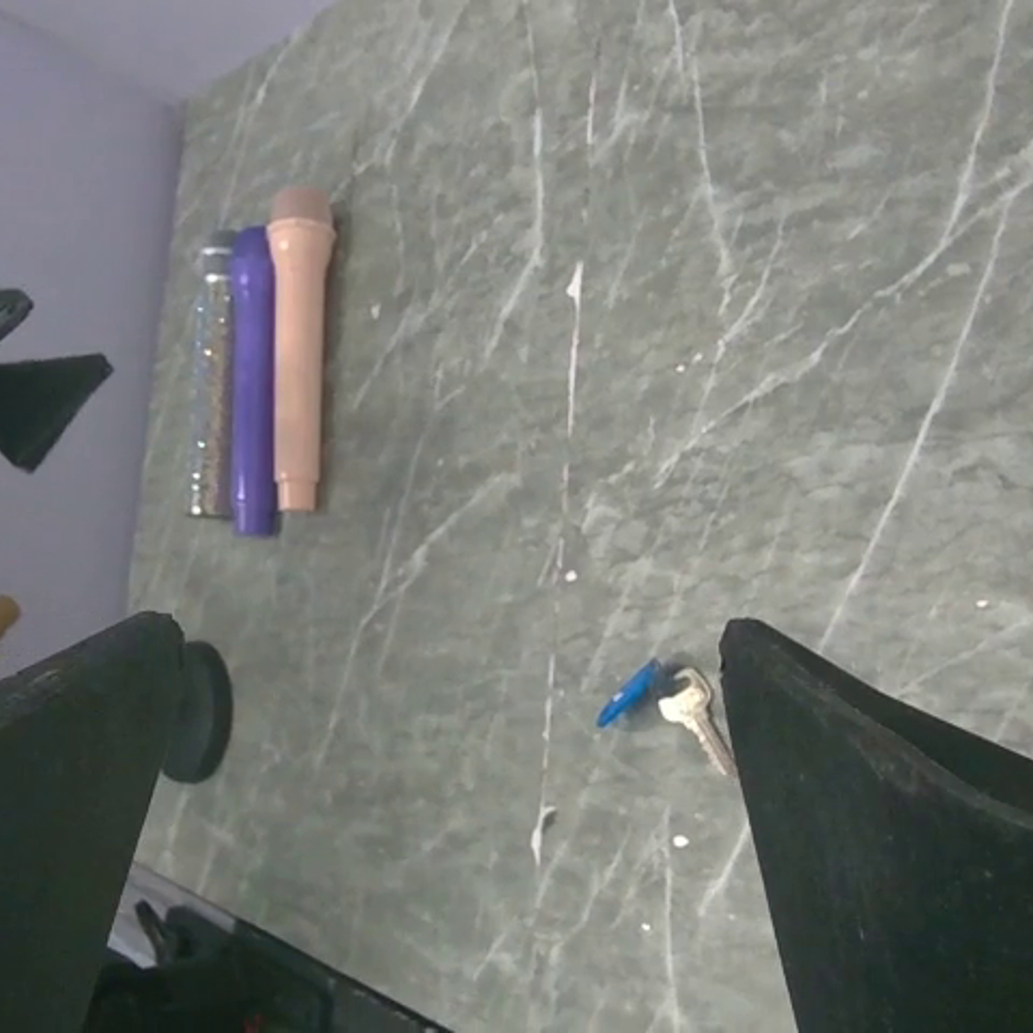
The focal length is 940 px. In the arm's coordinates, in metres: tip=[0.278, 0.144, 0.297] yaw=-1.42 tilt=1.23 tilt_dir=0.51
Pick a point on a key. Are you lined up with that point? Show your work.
Key: at (689, 704)
Where the gripper would land if it went straight down: (1009, 677)
Gap right in the image ≈ -0.134 m
Gap up in the image ≈ -0.009 m
Image right, in the arm's axes = (cos(yaw), sin(yaw)) = (cos(-1.42), sin(-1.42)) = (0.150, -0.989)
Image up, in the arm's axes = (-sin(yaw), cos(yaw)) = (0.989, 0.150)
Move = gap right * image right + gap up * image up = -0.134 * (0.150, -0.989) + (-0.009) * (0.989, 0.150) = (-0.029, 0.131) m
New position = tip + move = (0.278, 0.144) + (-0.029, 0.131) = (0.249, 0.275) m
Length of the move = sqrt((-0.029)^2 + 0.131^2) = 0.134 m
Lined up (within 0.02 m)? 0.134 >= 0.02, so no
